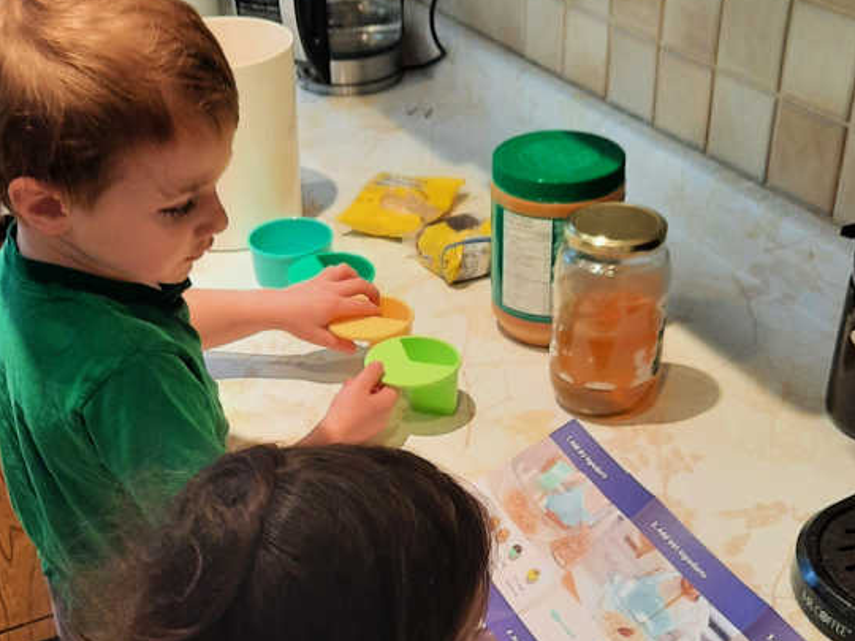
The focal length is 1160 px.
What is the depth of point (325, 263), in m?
1.28
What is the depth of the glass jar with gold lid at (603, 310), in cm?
106.5
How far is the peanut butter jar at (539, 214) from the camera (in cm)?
112.6
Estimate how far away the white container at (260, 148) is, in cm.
135.0
